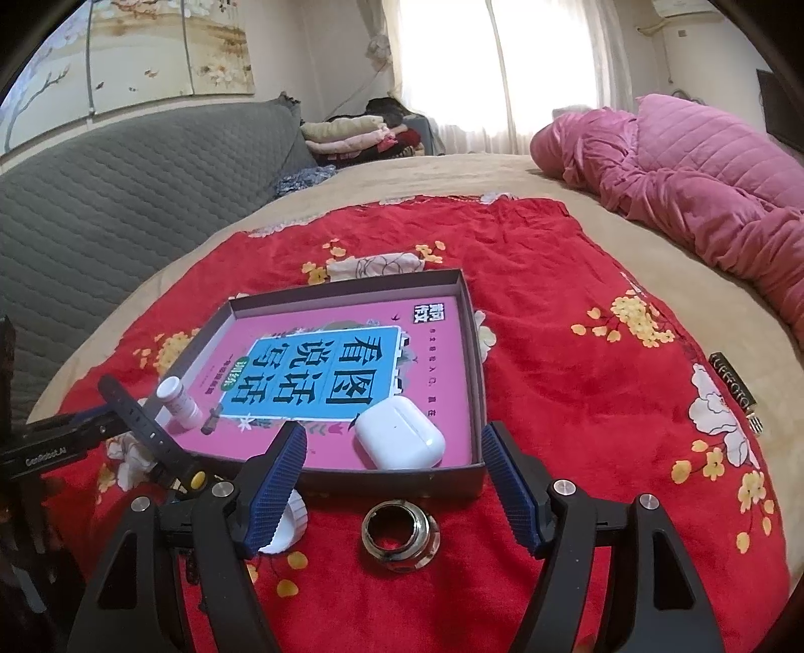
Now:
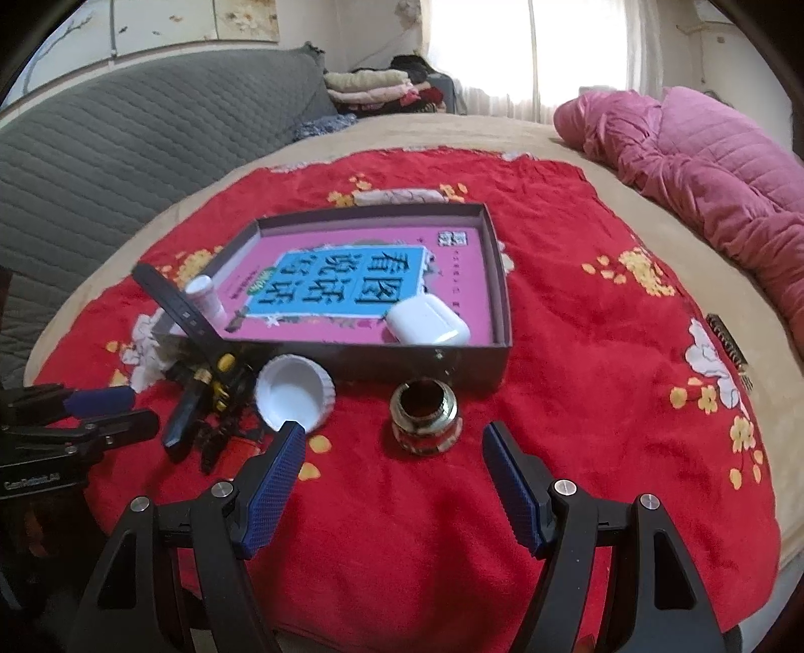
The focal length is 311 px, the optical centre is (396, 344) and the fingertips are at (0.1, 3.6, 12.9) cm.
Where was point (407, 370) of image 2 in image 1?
[379, 488]
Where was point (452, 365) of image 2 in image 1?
[425, 485]
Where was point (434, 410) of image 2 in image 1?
[405, 541]
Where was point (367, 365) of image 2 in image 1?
[338, 484]
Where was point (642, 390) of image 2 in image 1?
[642, 474]
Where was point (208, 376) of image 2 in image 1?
[184, 491]
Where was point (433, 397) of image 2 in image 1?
[403, 527]
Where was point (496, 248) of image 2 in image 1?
[473, 326]
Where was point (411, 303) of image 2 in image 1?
[381, 409]
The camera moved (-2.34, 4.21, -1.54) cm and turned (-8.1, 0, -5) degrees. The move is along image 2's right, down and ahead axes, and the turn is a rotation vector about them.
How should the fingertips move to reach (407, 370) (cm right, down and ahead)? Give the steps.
In image 1: (379, 488)
Lens distortion: too large to triangulate
Depth by eye ≈ 19.1 cm
Right of the camera = (x − centre x) × depth ÷ focal length = (407 − 396) × 19.1 ÷ 311 = 0.7 cm
Down from the camera = (y − centre y) × depth ÷ focal length = (370 − 344) × 19.1 ÷ 311 = 1.6 cm
Offset = (right, down, depth) − fingertips = (0.7, 1.6, 19.1) − (0.1, 3.6, 12.9) = (0.6, -2.0, 6.2) cm
Between the fingers? no
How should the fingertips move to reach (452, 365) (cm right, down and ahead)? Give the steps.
In image 1: (425, 485)
Lens distortion: too large to triangulate
Depth by eye ≈ 18.2 cm
Right of the camera = (x − centre x) × depth ÷ focal length = (452 − 396) × 18.2 ÷ 311 = 3.3 cm
Down from the camera = (y − centre y) × depth ÷ focal length = (365 − 344) × 18.2 ÷ 311 = 1.2 cm
Offset = (right, down, depth) − fingertips = (3.3, 1.2, 18.2) − (0.1, 3.6, 12.9) = (3.2, -2.4, 5.3) cm
Between the fingers? no
